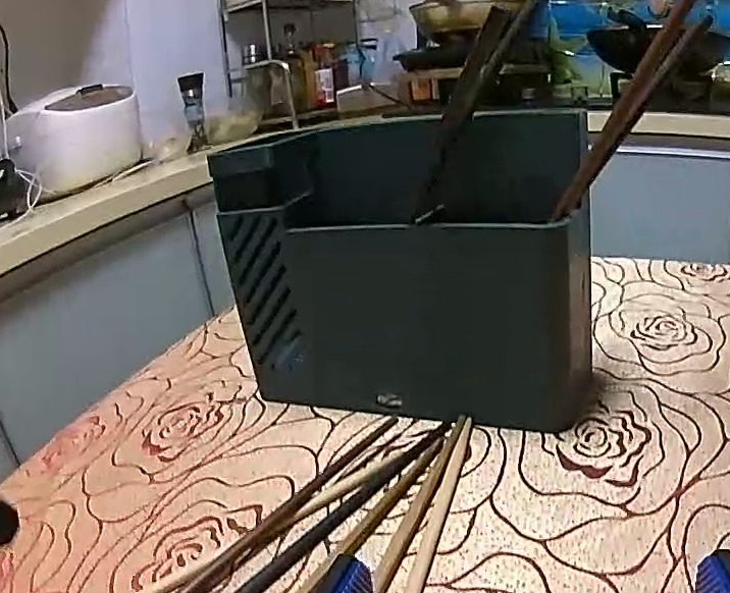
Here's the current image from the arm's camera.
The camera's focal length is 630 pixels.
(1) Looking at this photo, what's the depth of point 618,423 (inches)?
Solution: Roughly 12.5 in from the viewpoint.
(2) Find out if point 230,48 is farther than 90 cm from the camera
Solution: Yes
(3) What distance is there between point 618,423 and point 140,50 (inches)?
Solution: My estimate is 54.5 in.
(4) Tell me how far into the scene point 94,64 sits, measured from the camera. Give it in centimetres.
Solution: 136.8 cm or so.
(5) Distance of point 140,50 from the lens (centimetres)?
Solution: Maybe 132.8 cm.
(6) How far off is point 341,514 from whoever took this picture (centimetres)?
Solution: Approximately 28.3 cm.
